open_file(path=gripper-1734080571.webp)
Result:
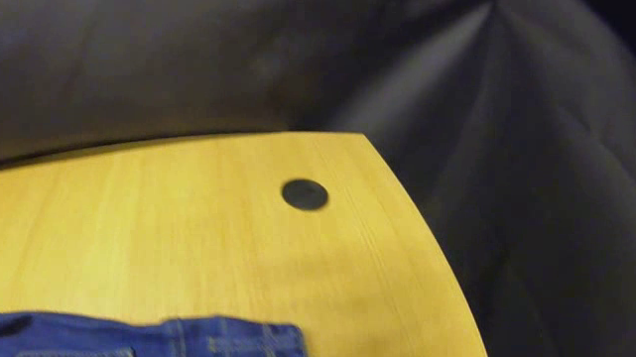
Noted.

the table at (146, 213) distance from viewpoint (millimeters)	245
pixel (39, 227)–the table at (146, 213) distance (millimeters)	107
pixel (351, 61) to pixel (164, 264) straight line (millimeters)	299
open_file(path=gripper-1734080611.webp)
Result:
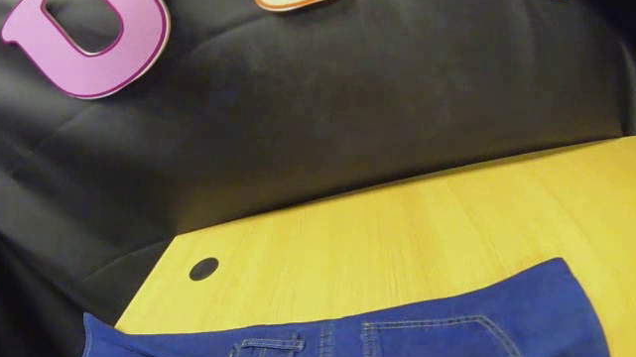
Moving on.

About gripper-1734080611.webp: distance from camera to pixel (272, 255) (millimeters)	471
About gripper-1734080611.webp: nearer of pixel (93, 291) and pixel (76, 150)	pixel (76, 150)
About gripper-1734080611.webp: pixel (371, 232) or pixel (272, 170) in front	pixel (371, 232)
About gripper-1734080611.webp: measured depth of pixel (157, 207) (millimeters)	559
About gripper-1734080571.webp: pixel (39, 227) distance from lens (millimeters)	202
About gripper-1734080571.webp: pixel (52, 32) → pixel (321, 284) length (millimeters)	327
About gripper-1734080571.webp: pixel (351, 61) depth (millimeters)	338
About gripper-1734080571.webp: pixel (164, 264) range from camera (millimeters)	211
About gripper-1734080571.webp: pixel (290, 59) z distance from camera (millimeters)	307
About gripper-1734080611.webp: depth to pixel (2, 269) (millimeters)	514
